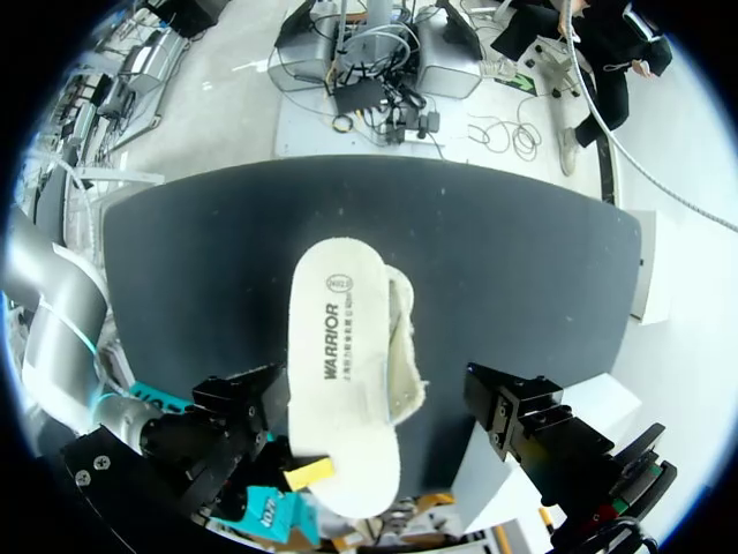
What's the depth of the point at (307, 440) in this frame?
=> 15.0 cm
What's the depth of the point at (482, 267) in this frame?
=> 29.3 cm
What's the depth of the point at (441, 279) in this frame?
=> 29.6 cm
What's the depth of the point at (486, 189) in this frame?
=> 27.0 cm
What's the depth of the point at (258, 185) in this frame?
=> 26.4 cm
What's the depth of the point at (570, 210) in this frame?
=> 27.5 cm
